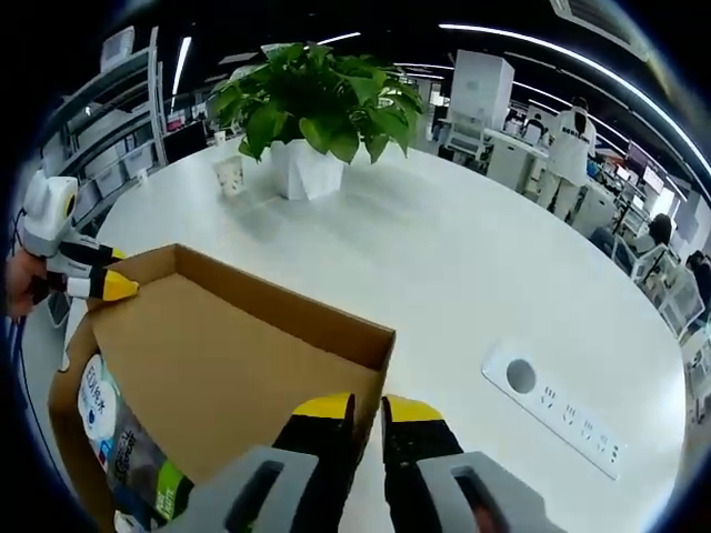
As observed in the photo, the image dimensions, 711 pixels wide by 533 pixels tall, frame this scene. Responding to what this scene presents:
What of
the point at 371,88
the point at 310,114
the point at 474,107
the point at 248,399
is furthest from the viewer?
the point at 474,107

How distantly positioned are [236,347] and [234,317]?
41mm

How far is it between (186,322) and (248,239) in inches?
7.19

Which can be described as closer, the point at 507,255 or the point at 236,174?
the point at 507,255

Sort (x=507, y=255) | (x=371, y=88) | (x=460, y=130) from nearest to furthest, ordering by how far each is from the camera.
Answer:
(x=371, y=88), (x=507, y=255), (x=460, y=130)

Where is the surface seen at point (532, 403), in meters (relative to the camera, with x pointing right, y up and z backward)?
(0.173, -0.122, -0.177)

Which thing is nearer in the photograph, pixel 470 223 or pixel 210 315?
pixel 210 315

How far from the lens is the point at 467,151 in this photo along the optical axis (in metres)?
2.34

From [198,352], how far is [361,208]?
0.34 m

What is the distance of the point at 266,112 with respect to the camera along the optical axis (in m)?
0.22

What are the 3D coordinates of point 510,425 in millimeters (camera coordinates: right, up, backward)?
(137, -134, -165)

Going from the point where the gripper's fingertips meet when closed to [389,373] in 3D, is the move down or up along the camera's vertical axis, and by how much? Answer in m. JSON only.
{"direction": "down", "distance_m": 0.025}

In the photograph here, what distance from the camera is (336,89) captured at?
0.26 m

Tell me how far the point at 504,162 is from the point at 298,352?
2903 millimetres

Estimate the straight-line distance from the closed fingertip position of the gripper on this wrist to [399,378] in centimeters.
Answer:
8.2

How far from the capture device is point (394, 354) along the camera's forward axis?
219 millimetres

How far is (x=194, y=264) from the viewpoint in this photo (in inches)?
8.88

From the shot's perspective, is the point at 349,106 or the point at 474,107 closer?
the point at 349,106

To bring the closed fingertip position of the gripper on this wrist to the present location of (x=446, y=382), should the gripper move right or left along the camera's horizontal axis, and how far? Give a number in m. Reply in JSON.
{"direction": "right", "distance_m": 0.063}

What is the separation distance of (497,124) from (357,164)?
5.09m

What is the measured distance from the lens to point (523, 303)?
27.2 cm

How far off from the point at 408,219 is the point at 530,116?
5933 millimetres

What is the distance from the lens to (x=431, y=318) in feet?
0.82

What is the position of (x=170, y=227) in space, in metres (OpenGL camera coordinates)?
(-0.424, 0.128, -0.361)

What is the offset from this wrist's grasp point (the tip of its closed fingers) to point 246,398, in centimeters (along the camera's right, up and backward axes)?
(-9.9, -2.5, -1.1)

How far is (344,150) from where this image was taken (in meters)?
0.32

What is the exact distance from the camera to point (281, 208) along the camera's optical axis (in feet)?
1.30
